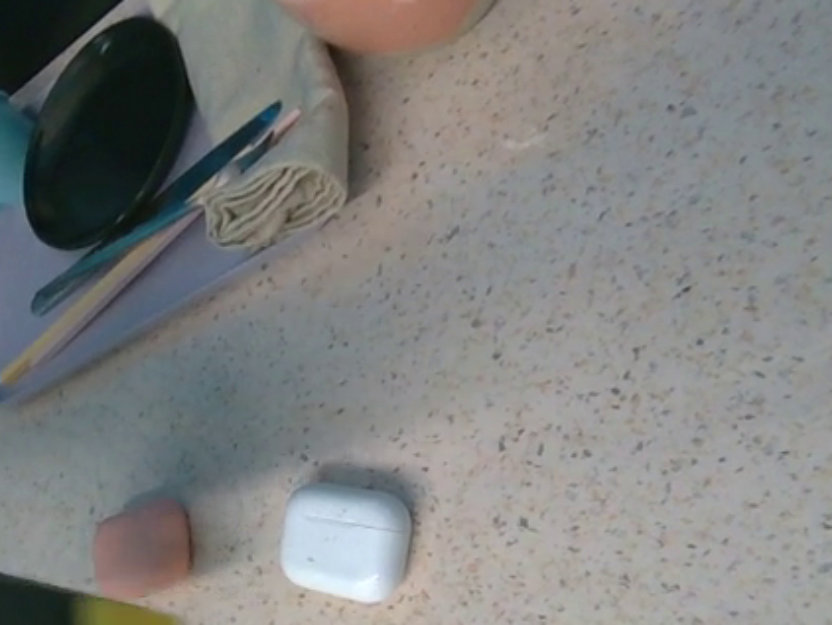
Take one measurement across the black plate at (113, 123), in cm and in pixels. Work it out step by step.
Physical span ≈ 14.5 cm
Opposite edges: (53, 244), (162, 26)
Apparent span = √((162 - 53)² + (244 - 26)²) = 244 px
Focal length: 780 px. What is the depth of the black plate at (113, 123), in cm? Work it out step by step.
Depth = focal length · physical span / apparent span = 780 · 14.5 / 244 = 46.4 cm
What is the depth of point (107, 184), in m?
0.466
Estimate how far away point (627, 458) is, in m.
0.273
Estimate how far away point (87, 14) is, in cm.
54.0
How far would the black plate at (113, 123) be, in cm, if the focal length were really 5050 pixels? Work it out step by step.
Depth = focal length · physical span / apparent span = 5050 · 14.5 / 244 = 300.1 cm
